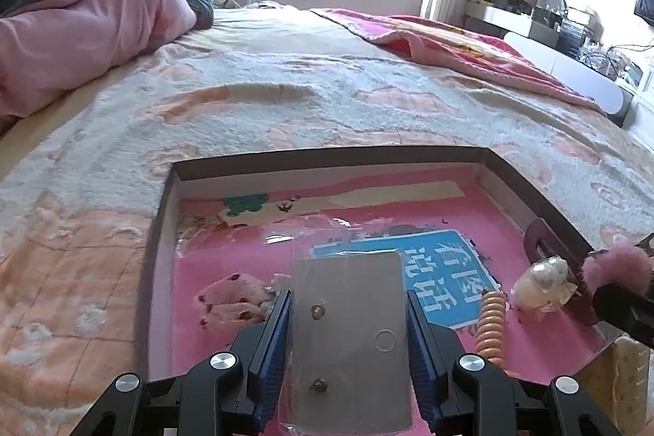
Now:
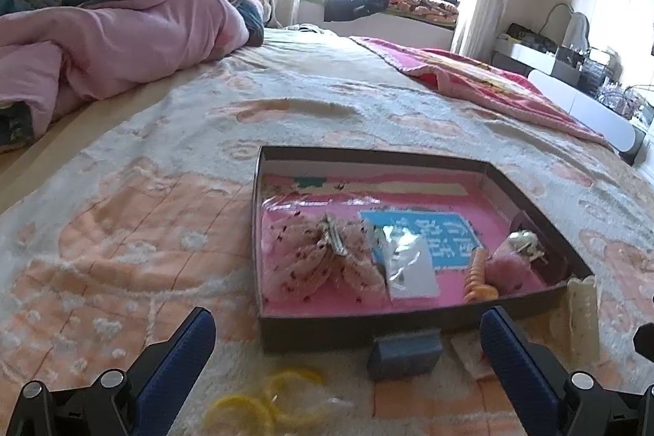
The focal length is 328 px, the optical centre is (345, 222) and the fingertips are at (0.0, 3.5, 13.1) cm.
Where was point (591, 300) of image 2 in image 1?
[644, 364]
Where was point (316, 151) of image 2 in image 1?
[252, 158]
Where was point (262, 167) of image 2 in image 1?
[175, 193]
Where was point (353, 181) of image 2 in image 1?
[305, 196]
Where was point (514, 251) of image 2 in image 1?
[541, 291]
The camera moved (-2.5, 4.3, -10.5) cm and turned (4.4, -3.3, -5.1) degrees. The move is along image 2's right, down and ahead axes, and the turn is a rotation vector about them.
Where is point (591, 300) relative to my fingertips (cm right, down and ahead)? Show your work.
Match in image 1: (644, 364)
Lens distortion: too large to triangulate
Estimated depth ≈ 20.7 cm
Right of the camera ≈ 20.1 cm
Down from the camera ≈ 6.4 cm
From the fingertips = (right, down, depth) - fingertips = (20.1, 6.4, 20.7) - (0.0, 3.5, 13.1) = (20.1, 2.9, 7.6) cm
Between the fingers? no
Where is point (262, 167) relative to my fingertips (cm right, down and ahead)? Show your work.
Match in image 1: (175, 193)
Lens distortion: too large to triangulate
Estimated depth ≈ 34.8 cm
Right of the camera ≈ -9.0 cm
Down from the camera ≈ -6.0 cm
From the fingertips = (right, down, depth) - fingertips = (-9.0, -6.0, 34.8) - (0.0, 3.5, 13.1) = (-9.0, -9.5, 21.7) cm
Between the fingers? no
